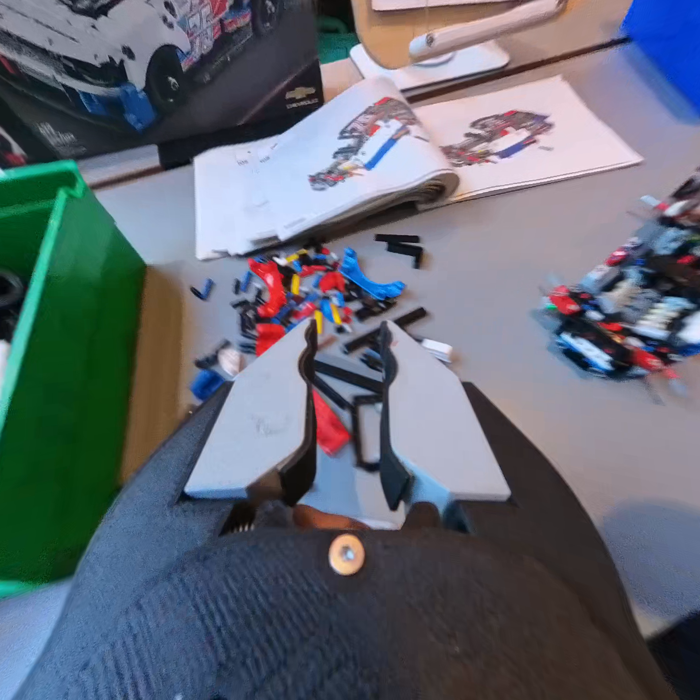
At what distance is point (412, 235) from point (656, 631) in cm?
34.3

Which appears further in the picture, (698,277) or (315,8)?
(315,8)

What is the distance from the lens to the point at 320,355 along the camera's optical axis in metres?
0.26

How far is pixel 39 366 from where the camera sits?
0.18 metres

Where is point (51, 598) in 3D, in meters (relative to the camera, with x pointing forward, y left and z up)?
(0.202, 0.205, -0.171)

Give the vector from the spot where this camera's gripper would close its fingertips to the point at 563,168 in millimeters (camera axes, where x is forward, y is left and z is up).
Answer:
(194, -252, 198)

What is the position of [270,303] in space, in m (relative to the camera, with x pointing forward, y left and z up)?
(0.280, 0.076, 0.044)

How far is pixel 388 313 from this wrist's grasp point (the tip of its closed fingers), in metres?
0.14

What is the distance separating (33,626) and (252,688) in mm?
291

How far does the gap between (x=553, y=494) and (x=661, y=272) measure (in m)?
0.26

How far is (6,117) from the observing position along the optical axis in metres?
0.36

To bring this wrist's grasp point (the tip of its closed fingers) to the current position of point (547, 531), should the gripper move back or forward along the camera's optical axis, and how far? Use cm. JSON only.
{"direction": "back", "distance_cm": 9.5}

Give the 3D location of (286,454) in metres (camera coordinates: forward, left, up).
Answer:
(0.071, 0.015, -0.025)

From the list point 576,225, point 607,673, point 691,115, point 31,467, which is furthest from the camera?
point 691,115

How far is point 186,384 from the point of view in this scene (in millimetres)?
263

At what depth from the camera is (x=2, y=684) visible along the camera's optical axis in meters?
0.18

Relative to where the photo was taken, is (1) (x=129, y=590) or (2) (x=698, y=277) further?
(2) (x=698, y=277)

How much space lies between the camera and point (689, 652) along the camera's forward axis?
0.17m

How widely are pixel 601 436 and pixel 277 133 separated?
0.51m

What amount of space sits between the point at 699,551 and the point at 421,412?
0.844 ft

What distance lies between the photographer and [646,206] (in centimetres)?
31.8

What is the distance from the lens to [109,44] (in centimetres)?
33.4

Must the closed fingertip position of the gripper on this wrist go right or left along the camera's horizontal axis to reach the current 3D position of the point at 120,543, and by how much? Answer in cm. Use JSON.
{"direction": "left", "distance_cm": 4.2}

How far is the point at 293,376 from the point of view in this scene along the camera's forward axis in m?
0.10

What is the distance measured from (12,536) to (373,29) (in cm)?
54.1

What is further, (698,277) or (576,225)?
(576,225)

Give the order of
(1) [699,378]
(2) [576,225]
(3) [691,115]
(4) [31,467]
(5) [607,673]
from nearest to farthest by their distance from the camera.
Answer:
(5) [607,673], (4) [31,467], (1) [699,378], (2) [576,225], (3) [691,115]
